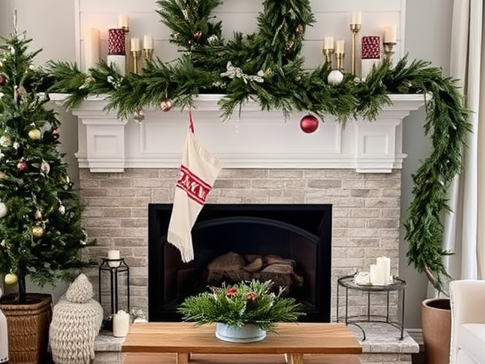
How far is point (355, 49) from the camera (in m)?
4.801
